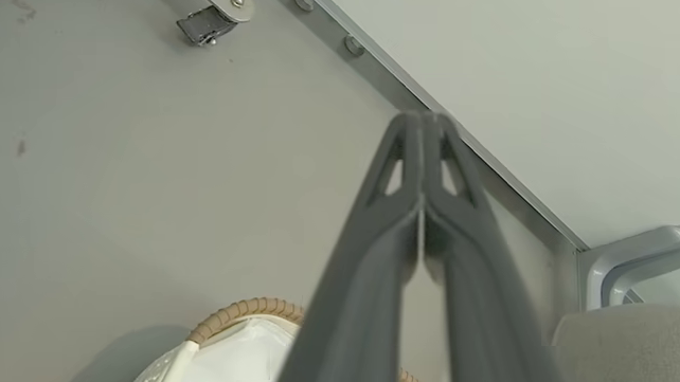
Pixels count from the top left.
I want the one farther from the camera, the spot at x=166, y=156 or the spot at x=34, y=367. Answer in JSON. Answer: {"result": "spot at x=166, y=156"}
Is the spot at x=139, y=293 nearer to the camera than the spot at x=652, y=233, or the other way round? Answer in JSON. Answer: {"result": "spot at x=139, y=293"}
How far is the spot at x=227, y=34 located from the spot at x=54, y=256 (inches)? Answer in JSON. Answer: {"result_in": 12.6}
When you look at this photo, can you tell me which of the two, the spot at x=574, y=62 or the spot at x=54, y=256, is positioned farther away from the camera that took it? Answer in JSON. Answer: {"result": "spot at x=574, y=62"}
the camera and the spot at x=227, y=34 less than 10 inches apart? Answer in JSON. Answer: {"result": false}
